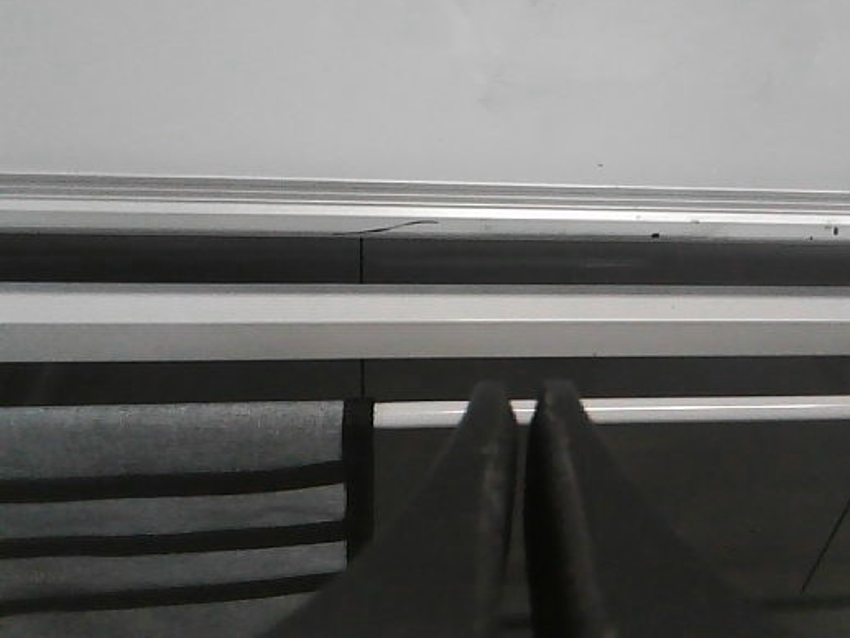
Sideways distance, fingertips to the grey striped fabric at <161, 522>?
14.5 cm left.
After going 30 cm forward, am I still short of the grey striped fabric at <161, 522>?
No.
